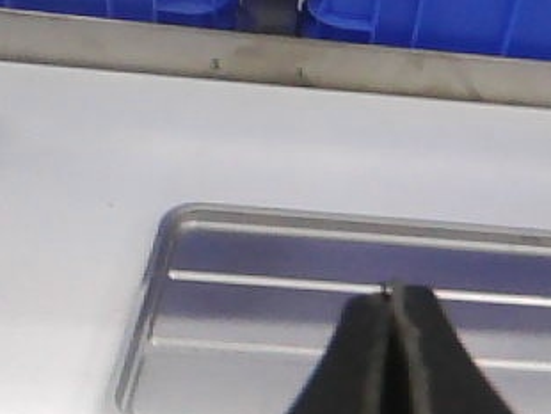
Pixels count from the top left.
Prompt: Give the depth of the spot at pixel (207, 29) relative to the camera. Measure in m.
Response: 0.59 m

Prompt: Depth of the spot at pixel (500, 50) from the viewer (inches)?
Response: 23 in

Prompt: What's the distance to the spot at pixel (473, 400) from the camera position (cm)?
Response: 9 cm

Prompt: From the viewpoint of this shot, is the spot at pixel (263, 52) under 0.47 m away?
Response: no

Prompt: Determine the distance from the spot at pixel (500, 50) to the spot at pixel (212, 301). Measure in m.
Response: 0.29 m

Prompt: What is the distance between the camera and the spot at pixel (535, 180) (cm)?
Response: 52 cm

